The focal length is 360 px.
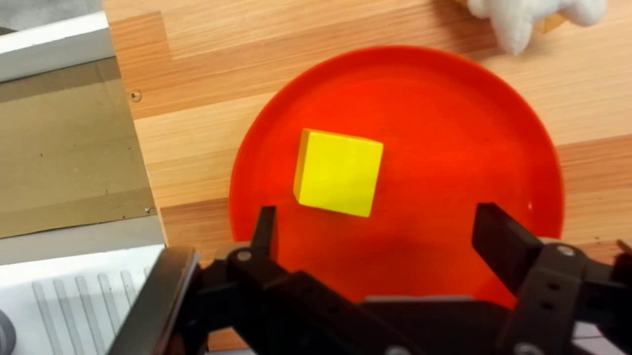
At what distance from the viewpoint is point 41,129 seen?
0.348 meters

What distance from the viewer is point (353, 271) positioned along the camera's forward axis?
0.236 m

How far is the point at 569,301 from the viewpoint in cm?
8.7

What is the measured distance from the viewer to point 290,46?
0.713 ft

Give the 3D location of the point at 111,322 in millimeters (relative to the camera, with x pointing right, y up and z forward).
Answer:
(-155, -108, 273)

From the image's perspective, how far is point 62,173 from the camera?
1.182ft

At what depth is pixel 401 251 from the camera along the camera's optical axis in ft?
0.756

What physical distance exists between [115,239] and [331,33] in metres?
0.235

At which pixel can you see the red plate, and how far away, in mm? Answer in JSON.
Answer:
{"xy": [444, 147], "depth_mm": 214}

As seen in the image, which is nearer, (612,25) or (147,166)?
(612,25)

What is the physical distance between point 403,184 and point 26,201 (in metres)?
0.384

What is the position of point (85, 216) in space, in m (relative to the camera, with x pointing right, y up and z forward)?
(-0.237, -0.039, 0.372)

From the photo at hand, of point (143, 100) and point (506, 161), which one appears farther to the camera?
point (143, 100)

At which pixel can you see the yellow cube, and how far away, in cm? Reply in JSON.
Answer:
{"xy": [341, 172], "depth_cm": 18.8}

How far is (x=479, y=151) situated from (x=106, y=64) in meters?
0.312

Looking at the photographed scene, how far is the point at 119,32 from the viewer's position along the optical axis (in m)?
0.229

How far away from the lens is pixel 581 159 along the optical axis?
0.686ft

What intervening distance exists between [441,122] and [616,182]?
0.107m

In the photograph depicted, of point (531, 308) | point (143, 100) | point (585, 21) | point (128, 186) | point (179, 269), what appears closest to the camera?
point (531, 308)
